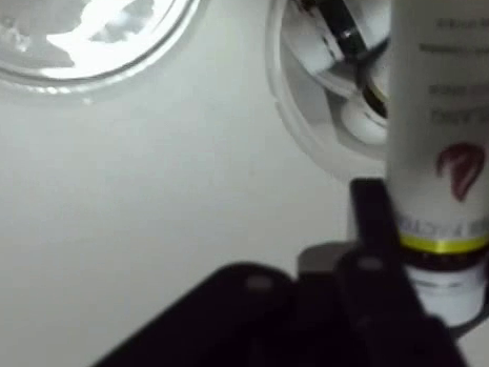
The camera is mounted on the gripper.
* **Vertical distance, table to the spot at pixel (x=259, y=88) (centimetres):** 0.0
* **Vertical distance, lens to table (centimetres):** 29.7
